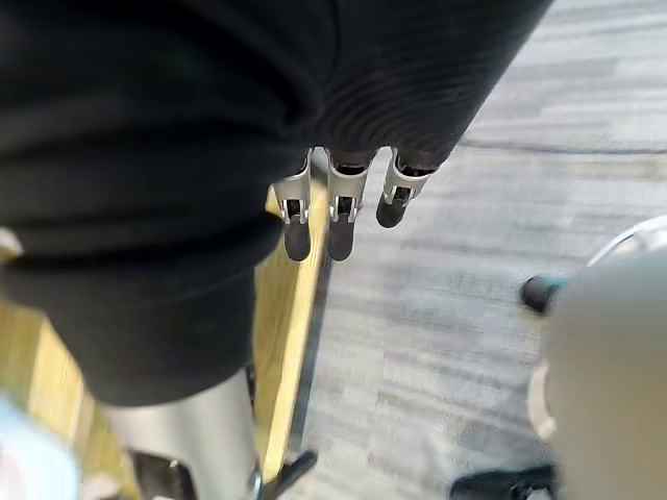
What's the camera depth reading for the point at <621, 285>?
Answer:
16.1 centimetres
What depth does the camera see the point at <385, 368> at?
Answer:
57.2 centimetres
Determine the distance from the point at <329, 409> to the point at <343, 190>.
Answer:
56.7 centimetres
